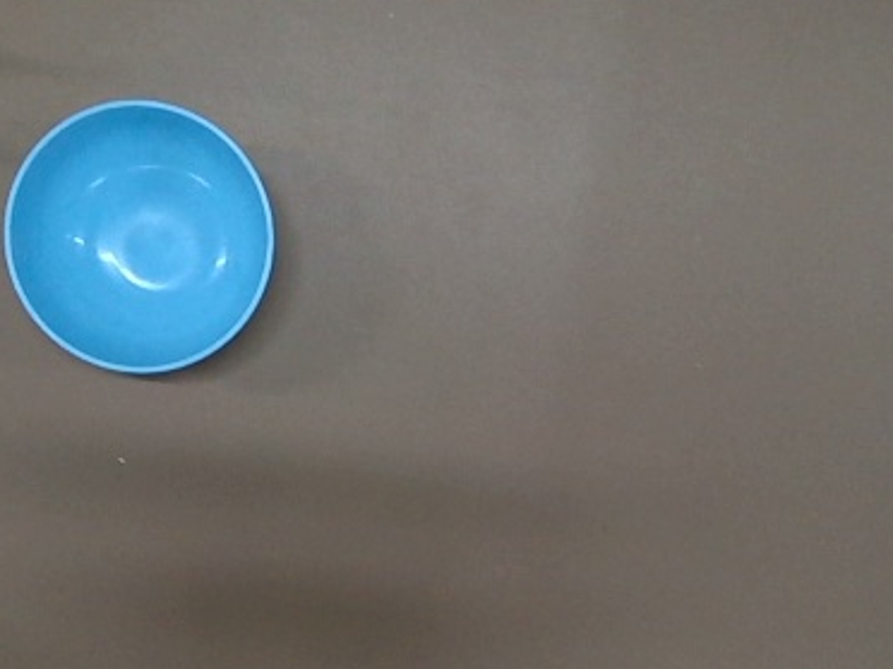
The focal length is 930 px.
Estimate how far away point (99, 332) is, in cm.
48.7
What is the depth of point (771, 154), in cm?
50.8
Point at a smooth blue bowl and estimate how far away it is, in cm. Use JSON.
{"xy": [138, 207], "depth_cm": 49.5}
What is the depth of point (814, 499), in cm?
53.0
